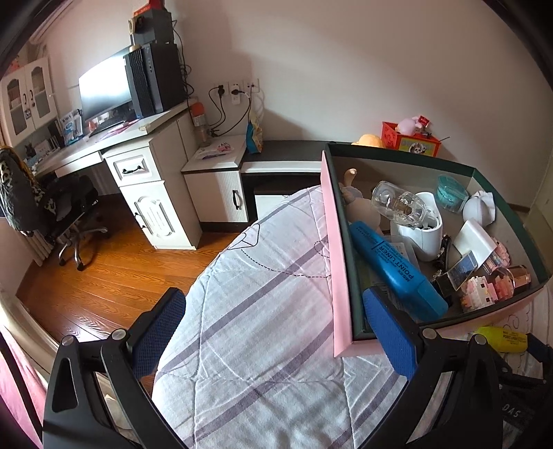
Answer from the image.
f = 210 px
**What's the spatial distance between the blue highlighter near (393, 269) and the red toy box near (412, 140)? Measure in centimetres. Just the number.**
112

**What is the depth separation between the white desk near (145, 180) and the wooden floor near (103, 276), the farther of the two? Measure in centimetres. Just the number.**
21

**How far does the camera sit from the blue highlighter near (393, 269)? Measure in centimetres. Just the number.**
12

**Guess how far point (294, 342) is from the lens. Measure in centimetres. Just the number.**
14

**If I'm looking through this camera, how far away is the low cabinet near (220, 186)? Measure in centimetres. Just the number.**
98

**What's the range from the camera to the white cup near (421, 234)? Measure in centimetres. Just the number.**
15

